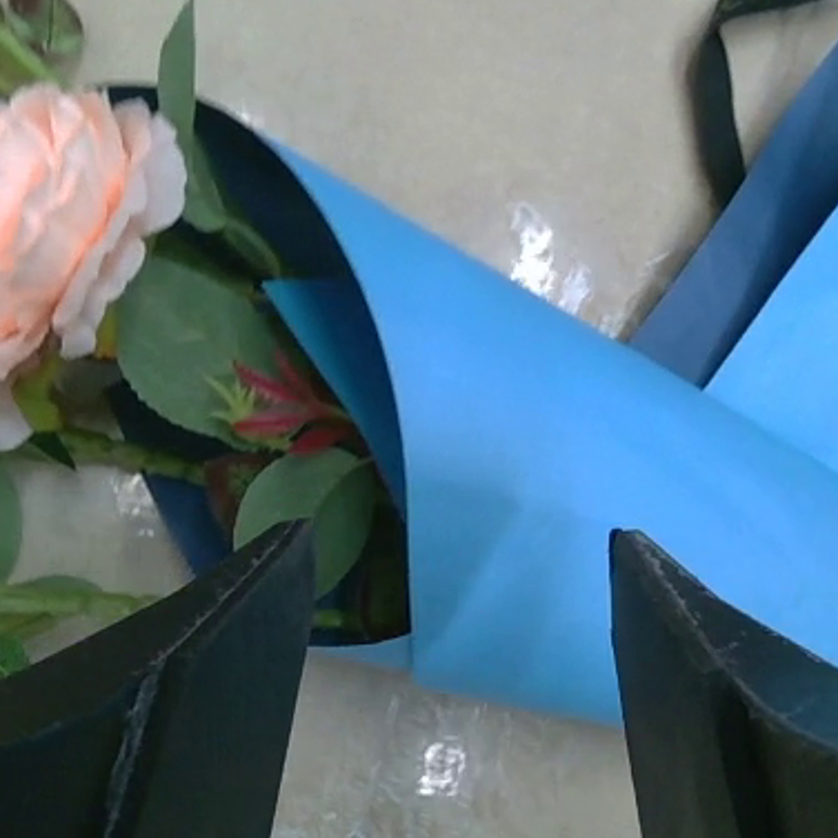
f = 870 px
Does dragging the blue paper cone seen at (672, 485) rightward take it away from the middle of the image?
yes
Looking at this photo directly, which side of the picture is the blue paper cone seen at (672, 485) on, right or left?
right
